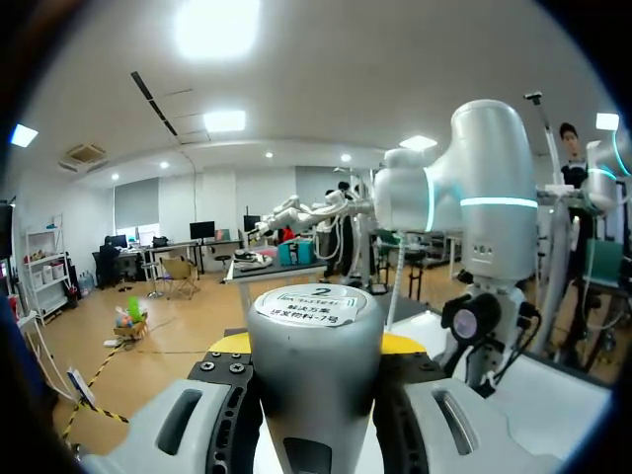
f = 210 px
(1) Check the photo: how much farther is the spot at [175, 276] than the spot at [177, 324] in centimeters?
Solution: 78
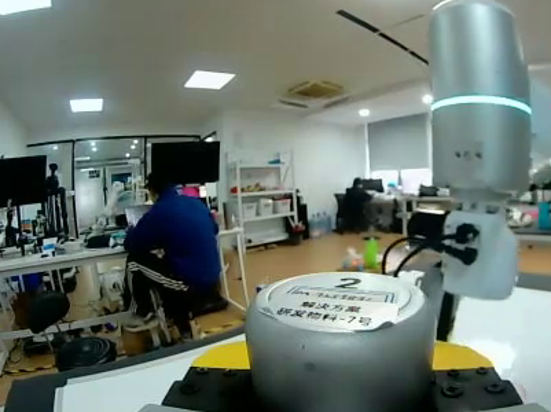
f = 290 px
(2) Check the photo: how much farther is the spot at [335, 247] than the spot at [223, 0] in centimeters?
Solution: 257
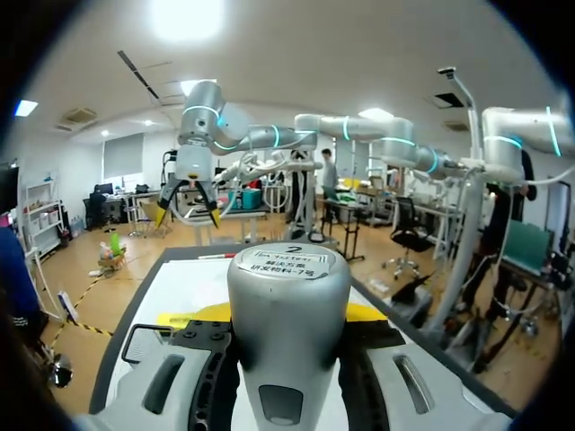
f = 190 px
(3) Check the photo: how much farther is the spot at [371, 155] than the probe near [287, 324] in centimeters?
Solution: 481
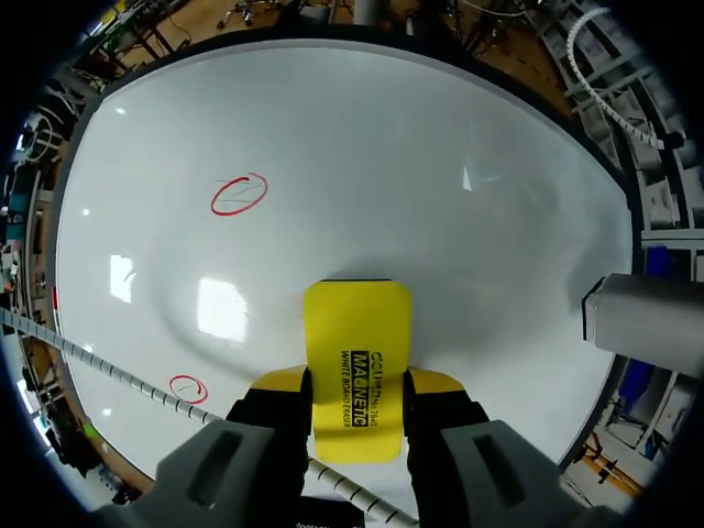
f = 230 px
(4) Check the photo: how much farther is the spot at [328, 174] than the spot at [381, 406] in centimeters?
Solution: 4
